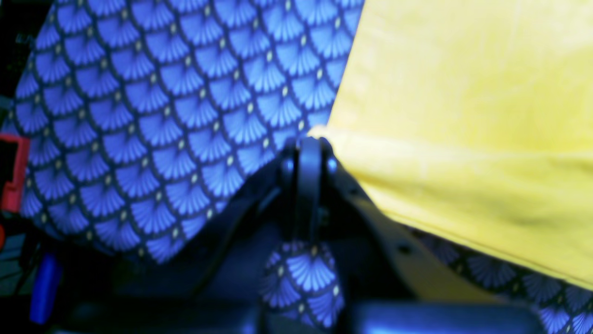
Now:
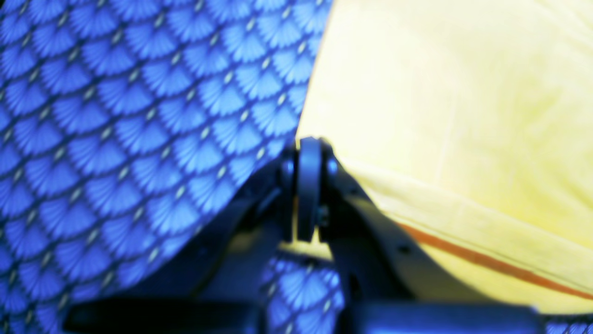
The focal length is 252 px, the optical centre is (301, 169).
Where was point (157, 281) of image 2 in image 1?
on the gripper
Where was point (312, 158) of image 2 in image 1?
moved
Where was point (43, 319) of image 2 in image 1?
[161, 161]
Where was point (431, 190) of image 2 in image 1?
[508, 59]
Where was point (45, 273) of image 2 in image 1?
[161, 125]
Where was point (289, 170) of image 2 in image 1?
on the gripper
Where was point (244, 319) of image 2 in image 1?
on the gripper
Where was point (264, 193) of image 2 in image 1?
on the gripper
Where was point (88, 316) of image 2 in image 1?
on the gripper
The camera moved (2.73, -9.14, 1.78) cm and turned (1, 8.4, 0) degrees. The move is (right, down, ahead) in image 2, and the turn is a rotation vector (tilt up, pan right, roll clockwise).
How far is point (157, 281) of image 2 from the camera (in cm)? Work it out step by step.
Same point in image 1: it moves with the camera, so can't triangulate
Depth ≈ 5.3 cm
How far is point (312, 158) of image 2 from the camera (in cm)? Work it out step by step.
Same point in image 1: it moved, so can't triangulate
Depth ≈ 9.7 cm
